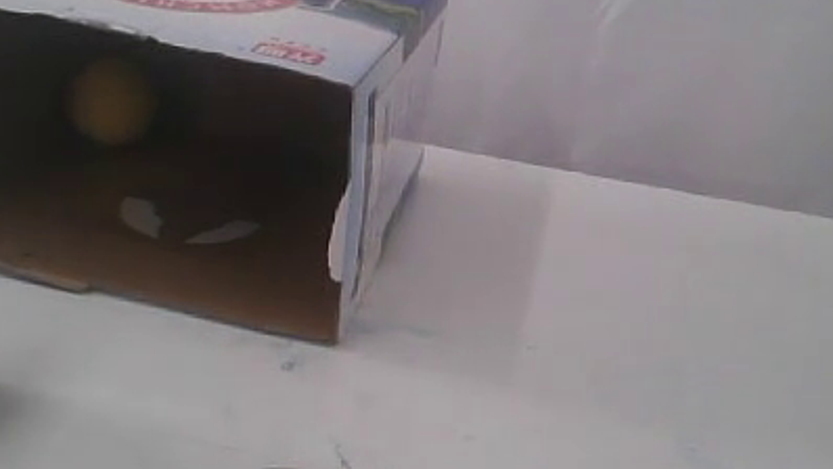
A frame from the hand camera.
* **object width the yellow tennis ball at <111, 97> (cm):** 5.3
